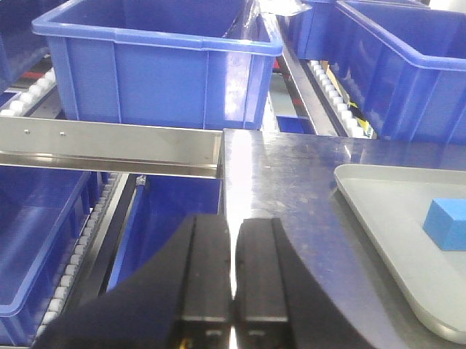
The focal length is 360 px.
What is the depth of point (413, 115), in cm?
58.7
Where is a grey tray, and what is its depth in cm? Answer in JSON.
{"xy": [389, 198], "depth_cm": 40.9}
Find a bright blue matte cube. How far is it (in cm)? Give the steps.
Position in the image: (445, 219)
Edges: (444, 198), (444, 249)
Size in the image = 249 - 198 = 51 px
Actual size ≈ 4.6 cm
Distance from the camera = focal length · actual size / size in the image = 360 · 4.6 / 51 = 32.5 cm
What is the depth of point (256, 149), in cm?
51.1
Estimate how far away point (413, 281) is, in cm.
29.4
